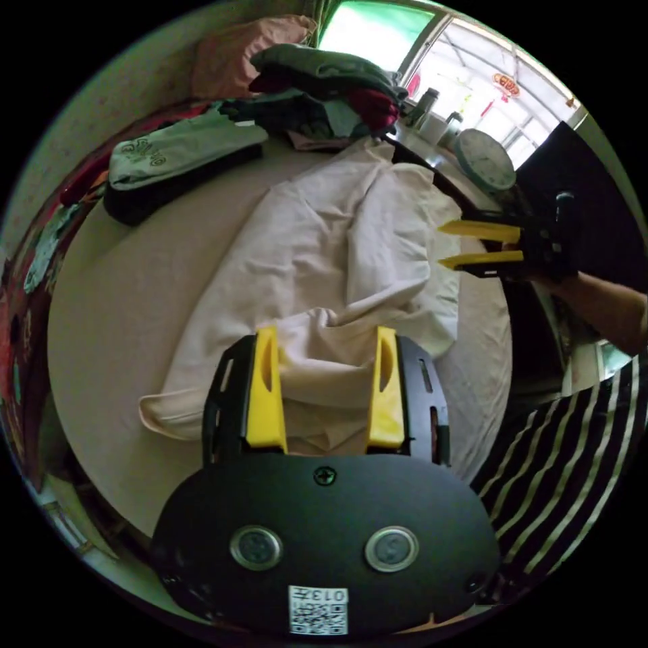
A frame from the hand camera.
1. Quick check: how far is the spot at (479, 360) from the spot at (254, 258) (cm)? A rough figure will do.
My estimate is 38 centimetres.
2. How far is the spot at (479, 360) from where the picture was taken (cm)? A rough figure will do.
26 centimetres.
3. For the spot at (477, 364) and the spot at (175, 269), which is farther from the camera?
It's the spot at (477, 364).
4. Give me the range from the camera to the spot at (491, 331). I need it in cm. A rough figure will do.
29 centimetres.
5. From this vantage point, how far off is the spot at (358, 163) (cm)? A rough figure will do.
35 centimetres or so.
